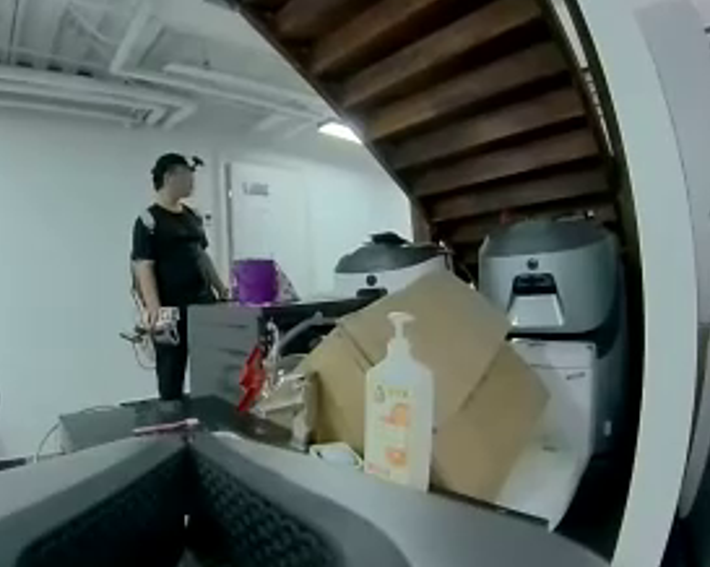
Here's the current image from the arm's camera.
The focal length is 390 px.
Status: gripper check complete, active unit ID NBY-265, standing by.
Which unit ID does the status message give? The status message gives the unit ID NBY-265.
Please tell me the depth of the white-and-orange pump bottle at <404, 404> as seen from the camera. Tell me briefly. About 0.63 m.
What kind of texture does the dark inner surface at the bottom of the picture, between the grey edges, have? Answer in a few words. A bumpy, repeating raised pattern
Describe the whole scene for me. A person in dark clothes and a cap stands on the left of a white-walled room with pipes along the ceiling. On the right, two grey machines sit near the underside of a wooden staircase. Cardboard, a pump bottle, a purple container and other clutter fill the middle of the view.
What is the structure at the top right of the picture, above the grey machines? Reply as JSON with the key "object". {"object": "wooden staircase seen from below"}
